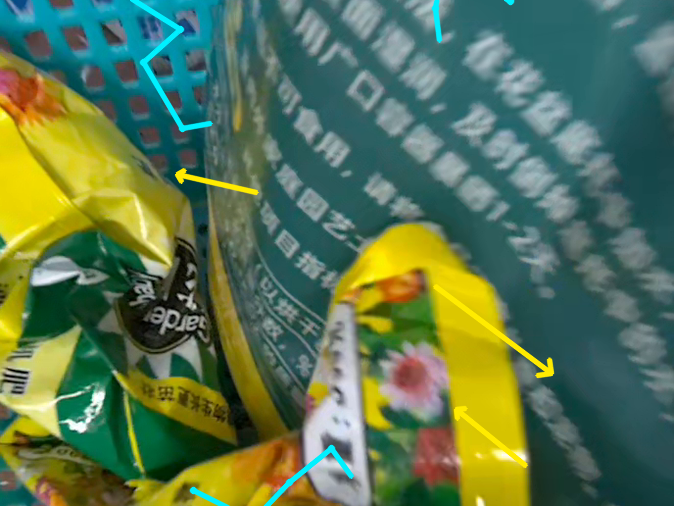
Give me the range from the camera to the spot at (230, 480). 9.9 centimeters.
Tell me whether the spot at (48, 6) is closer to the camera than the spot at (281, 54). No.
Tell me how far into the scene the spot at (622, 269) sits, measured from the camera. 8.4 centimeters.
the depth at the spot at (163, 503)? 10.0 centimeters.
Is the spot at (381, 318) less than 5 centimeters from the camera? No.
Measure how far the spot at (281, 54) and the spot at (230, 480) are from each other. 6.6 centimeters.
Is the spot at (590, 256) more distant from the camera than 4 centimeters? Yes.
